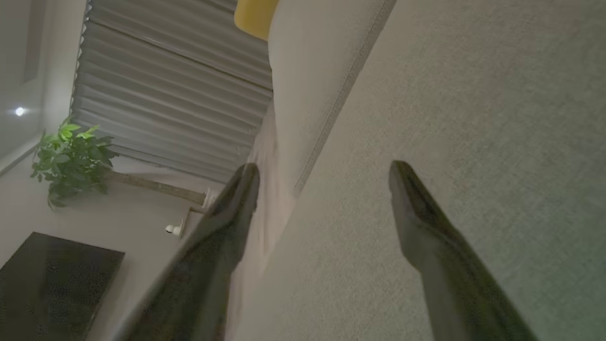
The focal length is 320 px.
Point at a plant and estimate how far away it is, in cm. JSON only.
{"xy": [70, 160], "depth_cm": 291.1}
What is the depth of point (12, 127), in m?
3.127
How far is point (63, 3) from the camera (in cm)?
310.3
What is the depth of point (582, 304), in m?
0.111
